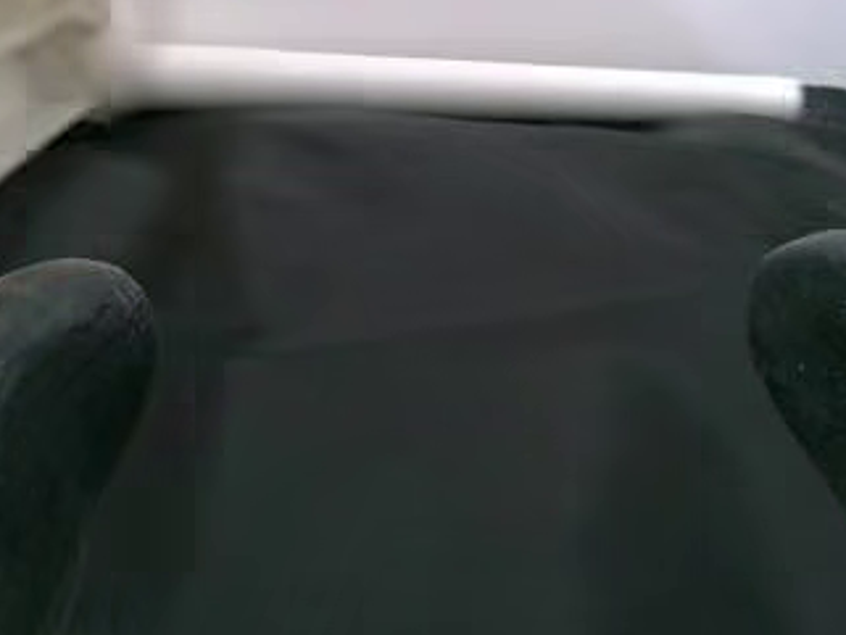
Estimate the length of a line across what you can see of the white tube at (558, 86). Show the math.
Actual span ≈ 35.8 cm
Edge pixels: (117, 75), (802, 93)
Span in pixels = √((802 - 117)² + (93 - 75)²) = 685 px
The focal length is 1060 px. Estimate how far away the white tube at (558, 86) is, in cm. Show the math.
Depth = focal length × actual span / span in pixels = 1060 × 35.8 / 685 = 55.4 cm
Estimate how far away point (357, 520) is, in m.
0.233
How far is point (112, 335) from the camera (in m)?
0.088
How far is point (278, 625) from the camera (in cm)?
20.5
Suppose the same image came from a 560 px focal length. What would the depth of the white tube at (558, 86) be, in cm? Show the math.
Depth = focal length × actual span / span in pixels = 560 × 35.8 / 685 = 29.3 cm
